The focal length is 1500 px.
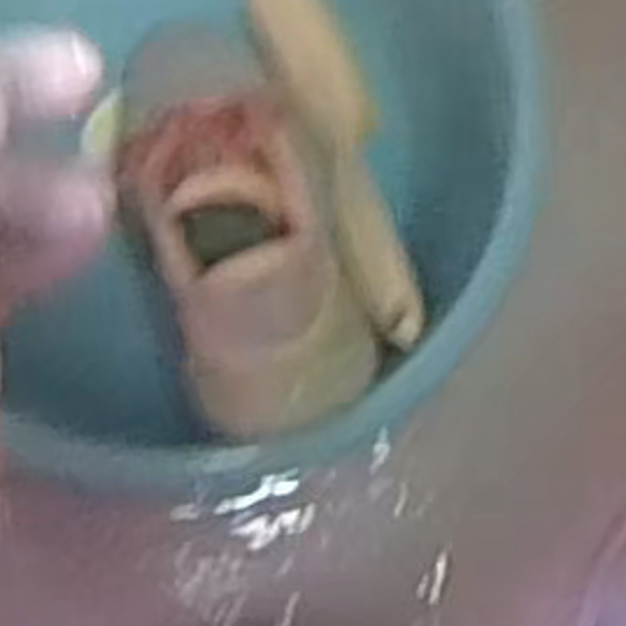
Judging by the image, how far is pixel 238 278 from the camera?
620 millimetres

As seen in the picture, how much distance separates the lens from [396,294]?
0.687m

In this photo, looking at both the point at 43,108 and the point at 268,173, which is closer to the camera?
the point at 43,108

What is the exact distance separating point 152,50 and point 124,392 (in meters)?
0.178

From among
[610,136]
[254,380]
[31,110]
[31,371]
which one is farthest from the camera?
[610,136]

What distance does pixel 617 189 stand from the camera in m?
0.870

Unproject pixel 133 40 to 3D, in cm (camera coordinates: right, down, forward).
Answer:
(-9.2, -13.8, 77.1)

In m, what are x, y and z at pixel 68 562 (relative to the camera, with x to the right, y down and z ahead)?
(-0.129, 0.131, 0.782)

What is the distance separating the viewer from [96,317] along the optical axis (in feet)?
2.580

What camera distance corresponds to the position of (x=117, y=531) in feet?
2.605

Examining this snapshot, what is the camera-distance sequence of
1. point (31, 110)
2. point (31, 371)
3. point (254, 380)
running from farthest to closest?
point (31, 371) > point (254, 380) > point (31, 110)

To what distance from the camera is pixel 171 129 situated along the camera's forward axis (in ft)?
2.224

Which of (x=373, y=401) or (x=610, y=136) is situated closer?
(x=373, y=401)

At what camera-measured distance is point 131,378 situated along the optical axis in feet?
2.608

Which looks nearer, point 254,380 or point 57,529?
point 254,380

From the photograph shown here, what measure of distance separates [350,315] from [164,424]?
0.183m

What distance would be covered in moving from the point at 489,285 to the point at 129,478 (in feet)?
0.765

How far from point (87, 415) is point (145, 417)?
0.106ft

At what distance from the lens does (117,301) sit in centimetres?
79.0

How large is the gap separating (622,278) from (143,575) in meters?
0.320

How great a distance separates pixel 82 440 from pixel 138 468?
3.6 cm

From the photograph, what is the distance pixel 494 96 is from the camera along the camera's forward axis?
70.1 cm

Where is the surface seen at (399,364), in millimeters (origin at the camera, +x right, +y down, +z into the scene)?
(38, 23, 673)
